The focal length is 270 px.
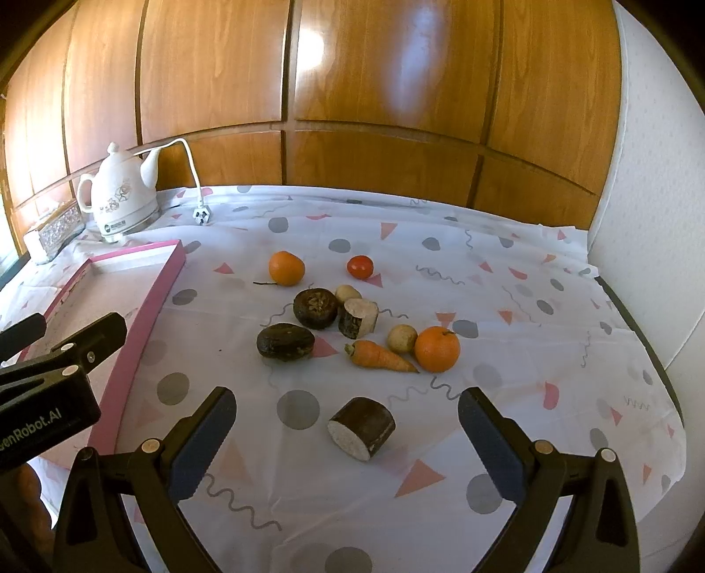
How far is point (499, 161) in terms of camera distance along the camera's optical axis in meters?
0.436

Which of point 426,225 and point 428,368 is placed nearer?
point 428,368

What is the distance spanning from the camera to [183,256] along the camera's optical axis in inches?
12.11

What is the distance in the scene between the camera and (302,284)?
0.992 ft

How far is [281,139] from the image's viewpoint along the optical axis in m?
0.448

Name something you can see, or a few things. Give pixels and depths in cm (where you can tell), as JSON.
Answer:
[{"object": "carrot", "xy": [379, 356], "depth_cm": 21.5}, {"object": "tomato", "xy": [360, 267], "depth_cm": 31.0}, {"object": "white wall", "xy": [652, 221]}]

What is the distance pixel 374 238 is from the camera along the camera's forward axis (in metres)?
0.388

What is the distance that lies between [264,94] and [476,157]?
436 mm

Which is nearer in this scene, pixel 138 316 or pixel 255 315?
pixel 138 316

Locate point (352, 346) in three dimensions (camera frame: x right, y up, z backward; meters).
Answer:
(0.005, -0.032, -0.220)

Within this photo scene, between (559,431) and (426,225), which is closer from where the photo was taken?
(559,431)

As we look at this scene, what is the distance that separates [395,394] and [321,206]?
37.0cm

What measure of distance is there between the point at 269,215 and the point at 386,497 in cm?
43.6

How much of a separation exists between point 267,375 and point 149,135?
0.636m

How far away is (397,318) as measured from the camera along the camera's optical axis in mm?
271

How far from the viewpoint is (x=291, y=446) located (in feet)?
0.522

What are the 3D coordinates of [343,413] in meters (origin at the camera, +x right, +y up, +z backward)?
(-0.002, -0.064, -0.155)

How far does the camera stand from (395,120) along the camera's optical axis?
1.354 feet
